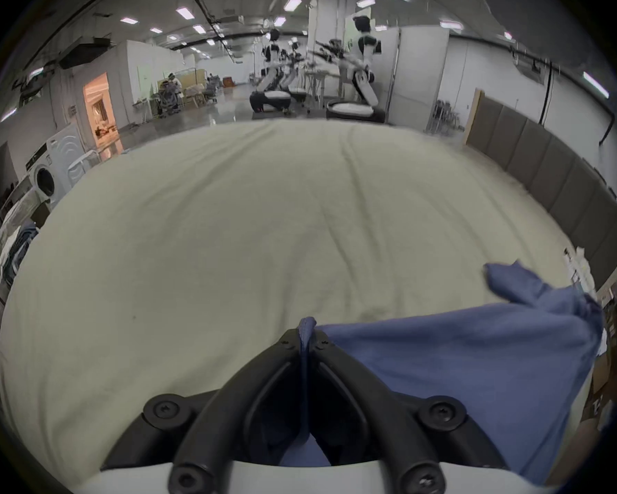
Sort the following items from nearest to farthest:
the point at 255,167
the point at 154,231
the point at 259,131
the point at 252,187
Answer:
the point at 154,231
the point at 252,187
the point at 255,167
the point at 259,131

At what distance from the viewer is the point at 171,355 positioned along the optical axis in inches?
4.53

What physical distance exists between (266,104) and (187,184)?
3476 mm

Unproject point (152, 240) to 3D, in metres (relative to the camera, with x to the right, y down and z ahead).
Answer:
(-0.194, -0.008, 0.194)

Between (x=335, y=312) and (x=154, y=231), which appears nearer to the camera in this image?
(x=335, y=312)

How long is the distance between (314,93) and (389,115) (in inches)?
73.96

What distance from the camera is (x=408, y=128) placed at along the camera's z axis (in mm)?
2358

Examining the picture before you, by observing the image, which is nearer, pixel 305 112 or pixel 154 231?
pixel 154 231

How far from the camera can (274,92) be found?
273.1 centimetres

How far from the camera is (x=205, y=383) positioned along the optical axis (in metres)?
0.106

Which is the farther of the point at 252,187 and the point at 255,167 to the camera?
the point at 255,167

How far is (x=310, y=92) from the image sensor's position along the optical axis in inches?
143.35

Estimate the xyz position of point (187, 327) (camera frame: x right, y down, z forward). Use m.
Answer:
(-0.100, 0.067, 0.134)

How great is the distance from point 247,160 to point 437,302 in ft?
1.244

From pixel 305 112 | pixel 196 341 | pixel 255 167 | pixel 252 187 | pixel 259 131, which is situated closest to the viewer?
pixel 196 341

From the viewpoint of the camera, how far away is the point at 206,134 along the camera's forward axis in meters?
0.503

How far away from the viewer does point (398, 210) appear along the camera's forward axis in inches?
10.26

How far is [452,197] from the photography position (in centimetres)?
31.6

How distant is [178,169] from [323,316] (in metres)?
0.396

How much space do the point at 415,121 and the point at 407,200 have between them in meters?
2.895

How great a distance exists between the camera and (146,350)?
0.367ft

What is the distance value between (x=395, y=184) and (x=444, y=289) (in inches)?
8.38

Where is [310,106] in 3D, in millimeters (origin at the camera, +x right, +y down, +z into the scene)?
(48, -2968, 3458)
